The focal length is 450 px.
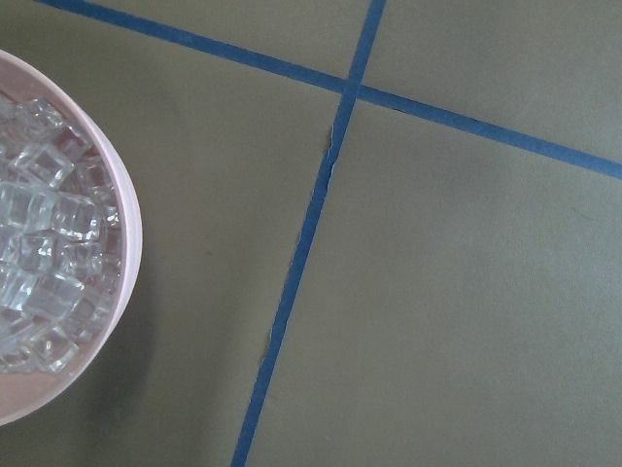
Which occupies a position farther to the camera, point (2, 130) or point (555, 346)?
point (555, 346)

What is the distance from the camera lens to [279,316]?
12.63 inches

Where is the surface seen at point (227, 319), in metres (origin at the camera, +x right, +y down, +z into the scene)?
(-0.060, 0.062, 0.321)

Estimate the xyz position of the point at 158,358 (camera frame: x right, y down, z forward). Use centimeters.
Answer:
(-11.0, 9.1, 32.2)

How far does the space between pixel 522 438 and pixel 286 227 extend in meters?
0.231

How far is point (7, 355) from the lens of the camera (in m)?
0.261

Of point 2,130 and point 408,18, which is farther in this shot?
point 408,18

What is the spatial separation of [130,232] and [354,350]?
175mm

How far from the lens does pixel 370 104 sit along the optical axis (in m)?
0.313

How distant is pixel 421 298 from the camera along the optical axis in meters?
0.321

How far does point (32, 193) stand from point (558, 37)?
1.163ft

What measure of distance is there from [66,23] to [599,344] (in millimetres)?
439

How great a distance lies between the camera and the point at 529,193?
0.317 m

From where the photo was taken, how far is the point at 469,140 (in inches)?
12.38

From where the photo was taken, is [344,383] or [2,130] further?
[344,383]

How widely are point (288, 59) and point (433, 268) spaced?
0.178 m

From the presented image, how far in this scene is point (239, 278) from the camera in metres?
0.319

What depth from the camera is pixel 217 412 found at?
32.4cm

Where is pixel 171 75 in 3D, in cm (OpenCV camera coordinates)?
(-9.7, -10.8, 31.1)

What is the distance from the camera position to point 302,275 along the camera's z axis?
319mm
